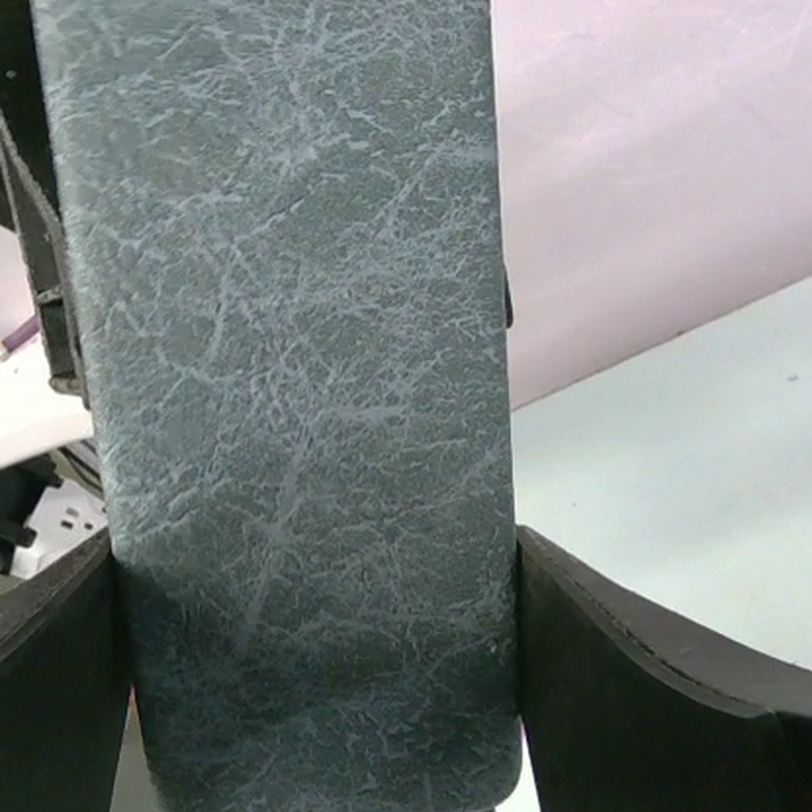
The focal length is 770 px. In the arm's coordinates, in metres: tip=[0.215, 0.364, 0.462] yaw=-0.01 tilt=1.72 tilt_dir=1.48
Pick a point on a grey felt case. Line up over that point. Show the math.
Grey felt case: at (276, 143)
Where the gripper would land: (325, 538)
Offset right in the image ≈ 0.030 m (as if seen from straight overhead; perspective puts the point's pixel left of the landing spot)
Offset up in the image ≈ 0.012 m
Image right, in the arm's axes = (cos(yaw), sin(yaw)) = (cos(-0.01), sin(-0.01)) = (1.000, -0.010)
Image up, in the arm's axes = (-sin(yaw), cos(yaw)) = (0.010, 1.000)
Move = offset right × image right + offset up × image up = 0.030 × (1.000, -0.010) + 0.012 × (0.010, 1.000) = (0.030, 0.012) m
Goal = tip + move = (0.215, 0.364) + (0.030, 0.012) = (0.245, 0.376) m
Distance to move = √(0.030² + 0.012²) = 0.032 m
Already lined up (within 0.02 m)? 0.032 ≥ 0.02, so no
